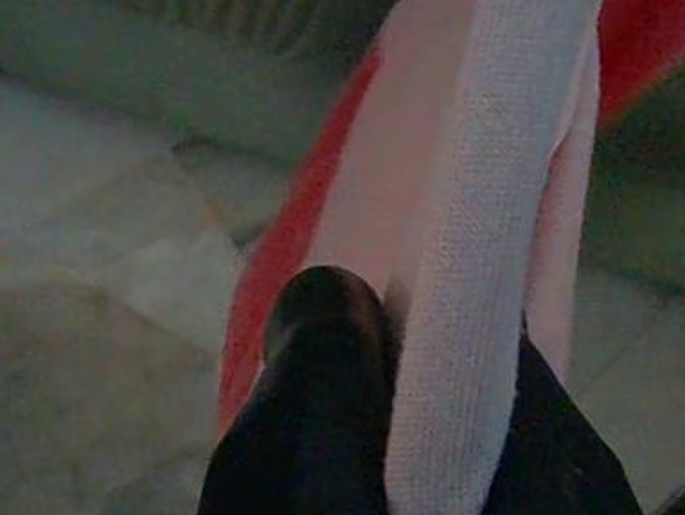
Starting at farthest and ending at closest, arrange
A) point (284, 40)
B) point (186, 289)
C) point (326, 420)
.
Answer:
point (186, 289) → point (284, 40) → point (326, 420)

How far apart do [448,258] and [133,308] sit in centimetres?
75.0

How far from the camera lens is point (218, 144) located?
2.979 feet

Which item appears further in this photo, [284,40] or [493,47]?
[284,40]

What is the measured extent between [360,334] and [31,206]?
2.686 ft

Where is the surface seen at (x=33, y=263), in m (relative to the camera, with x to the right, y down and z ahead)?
(-0.335, 0.007, 0.771)

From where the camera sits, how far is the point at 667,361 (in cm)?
91.2

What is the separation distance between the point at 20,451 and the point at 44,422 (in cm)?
3.3

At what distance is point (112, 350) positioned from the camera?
0.740 metres

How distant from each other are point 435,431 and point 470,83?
31 millimetres

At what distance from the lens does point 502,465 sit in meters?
0.060

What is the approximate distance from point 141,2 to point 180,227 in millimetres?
282

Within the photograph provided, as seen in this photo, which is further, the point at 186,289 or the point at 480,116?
the point at 186,289

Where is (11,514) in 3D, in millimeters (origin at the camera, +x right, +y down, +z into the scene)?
(-299, 231, 639)

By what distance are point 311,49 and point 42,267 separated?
378 millimetres

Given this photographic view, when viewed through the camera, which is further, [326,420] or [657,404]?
[657,404]

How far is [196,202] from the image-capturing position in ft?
2.823

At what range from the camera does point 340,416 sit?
0.204ft

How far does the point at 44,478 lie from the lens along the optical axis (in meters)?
0.661

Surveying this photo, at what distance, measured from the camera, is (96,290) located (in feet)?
2.529

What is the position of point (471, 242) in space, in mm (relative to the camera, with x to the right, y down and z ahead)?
(11, -1, 61)

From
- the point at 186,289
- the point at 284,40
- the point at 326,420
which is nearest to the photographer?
the point at 326,420

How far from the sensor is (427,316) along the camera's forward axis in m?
0.060
